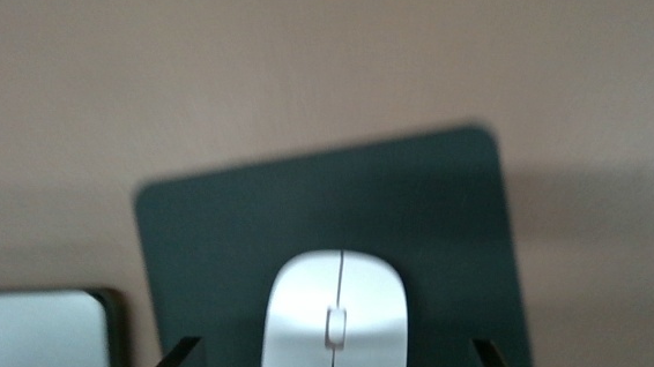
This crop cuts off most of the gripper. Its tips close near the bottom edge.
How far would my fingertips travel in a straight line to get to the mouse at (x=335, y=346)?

Approx. 1.7 centimeters

